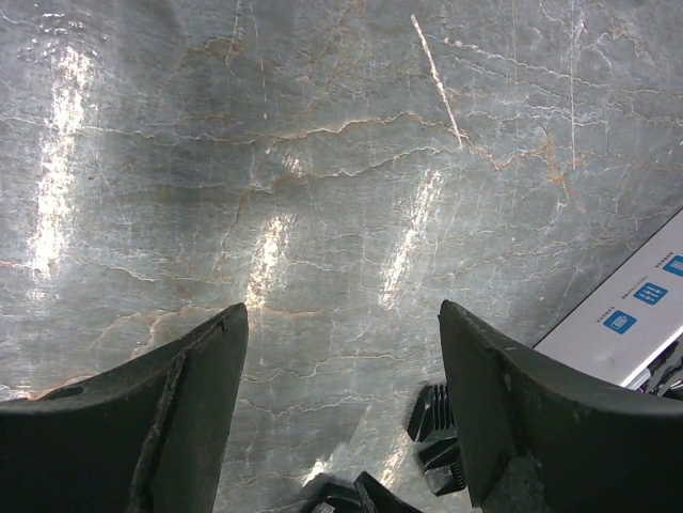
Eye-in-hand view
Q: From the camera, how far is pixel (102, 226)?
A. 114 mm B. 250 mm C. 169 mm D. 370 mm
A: C
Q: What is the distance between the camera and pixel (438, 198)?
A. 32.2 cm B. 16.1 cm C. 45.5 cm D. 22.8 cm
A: D
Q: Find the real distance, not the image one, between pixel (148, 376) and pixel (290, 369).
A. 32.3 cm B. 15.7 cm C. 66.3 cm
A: B
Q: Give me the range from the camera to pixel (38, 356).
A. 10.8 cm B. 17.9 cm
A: B
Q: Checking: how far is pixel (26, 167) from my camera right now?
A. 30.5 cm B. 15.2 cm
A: B
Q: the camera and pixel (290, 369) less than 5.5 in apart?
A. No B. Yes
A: A
